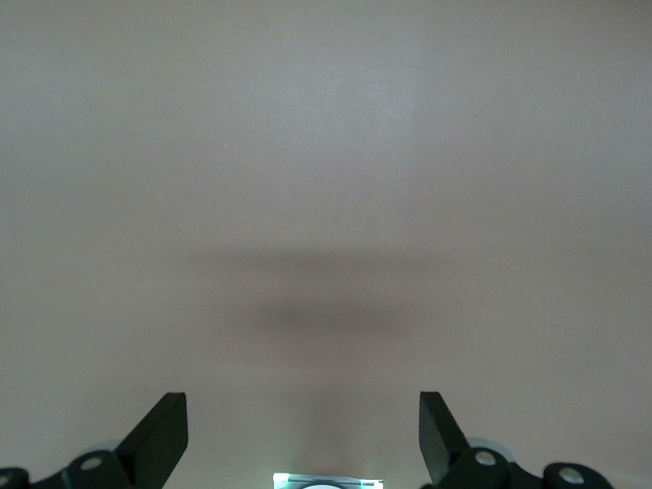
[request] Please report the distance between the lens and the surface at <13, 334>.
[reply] 25.2 inches
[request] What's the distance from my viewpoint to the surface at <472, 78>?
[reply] 21.6 inches
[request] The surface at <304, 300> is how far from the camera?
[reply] 24.6 inches
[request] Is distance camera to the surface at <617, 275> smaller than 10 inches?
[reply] no
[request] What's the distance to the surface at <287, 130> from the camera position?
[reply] 22.4 inches
